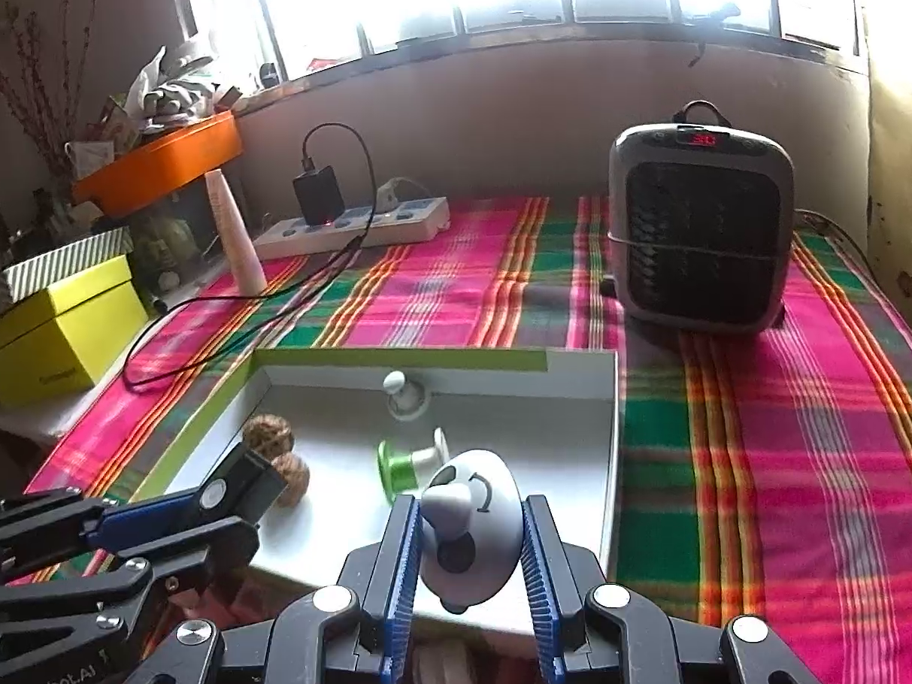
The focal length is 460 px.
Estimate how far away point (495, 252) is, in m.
0.424
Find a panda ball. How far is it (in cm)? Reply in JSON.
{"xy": [473, 527], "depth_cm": 11.0}
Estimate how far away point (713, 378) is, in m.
0.247
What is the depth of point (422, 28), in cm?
47.6
